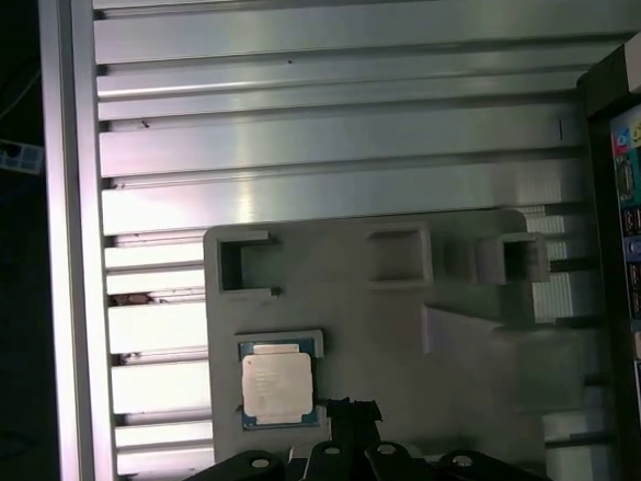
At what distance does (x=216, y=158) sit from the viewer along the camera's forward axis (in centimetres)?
29.8

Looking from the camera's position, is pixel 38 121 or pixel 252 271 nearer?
pixel 252 271

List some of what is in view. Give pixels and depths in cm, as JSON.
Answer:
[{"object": "cpu", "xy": [277, 385], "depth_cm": 26.6}]

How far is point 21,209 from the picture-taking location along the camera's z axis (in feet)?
3.62

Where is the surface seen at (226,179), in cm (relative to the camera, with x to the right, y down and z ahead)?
(-6.4, -4.2, 29.7)

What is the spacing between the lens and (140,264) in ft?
0.96

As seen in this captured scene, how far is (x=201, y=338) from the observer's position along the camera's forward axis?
288 mm

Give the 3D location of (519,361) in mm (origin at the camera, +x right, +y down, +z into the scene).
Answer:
(69, 42, 147)

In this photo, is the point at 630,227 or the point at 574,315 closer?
the point at 630,227

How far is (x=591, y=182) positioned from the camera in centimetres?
28.5

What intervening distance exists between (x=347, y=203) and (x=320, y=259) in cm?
4.3

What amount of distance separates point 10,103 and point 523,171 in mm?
1299

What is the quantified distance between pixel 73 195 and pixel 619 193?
0.36 metres

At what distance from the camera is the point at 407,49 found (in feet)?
1.00

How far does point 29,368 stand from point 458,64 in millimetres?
1220

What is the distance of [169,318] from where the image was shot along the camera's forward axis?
0.29 meters

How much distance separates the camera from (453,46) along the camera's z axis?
307 mm

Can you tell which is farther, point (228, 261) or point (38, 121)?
point (38, 121)
